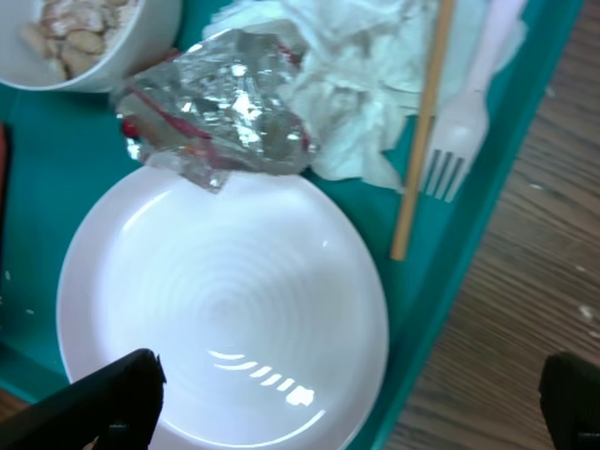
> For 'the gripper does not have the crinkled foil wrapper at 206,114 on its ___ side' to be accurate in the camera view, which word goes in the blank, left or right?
right
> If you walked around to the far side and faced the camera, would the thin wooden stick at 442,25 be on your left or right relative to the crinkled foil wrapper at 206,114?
left
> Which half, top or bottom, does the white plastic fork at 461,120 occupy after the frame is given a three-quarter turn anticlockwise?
bottom
